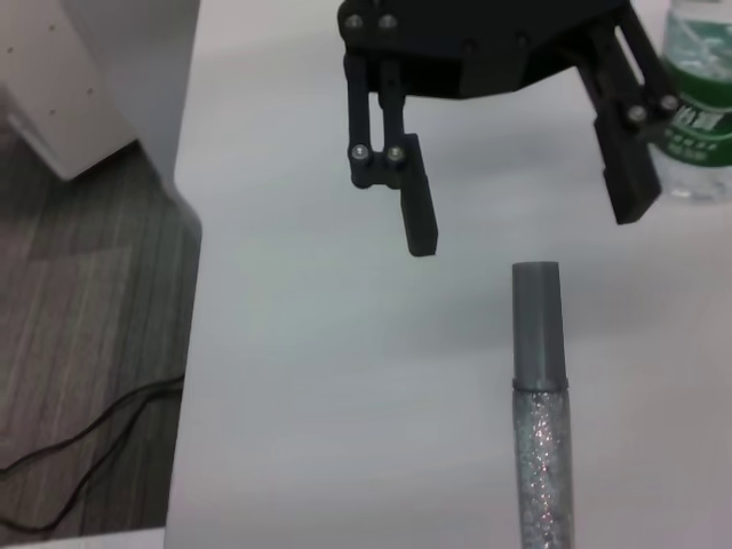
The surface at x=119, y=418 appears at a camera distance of 1250 mm.
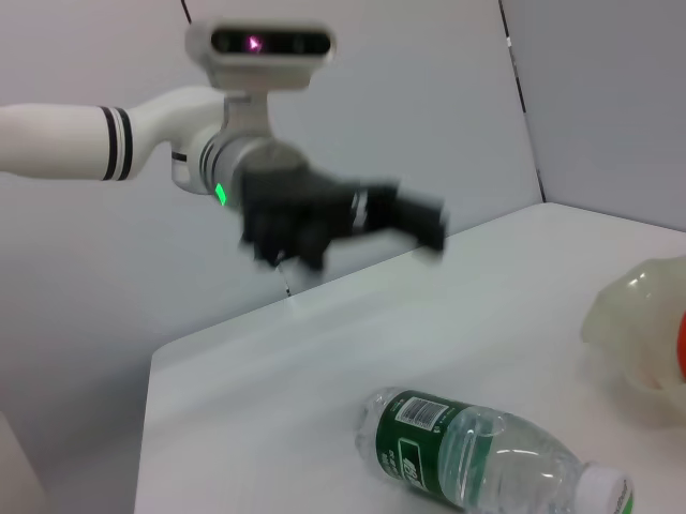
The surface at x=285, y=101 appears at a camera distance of 838 mm.
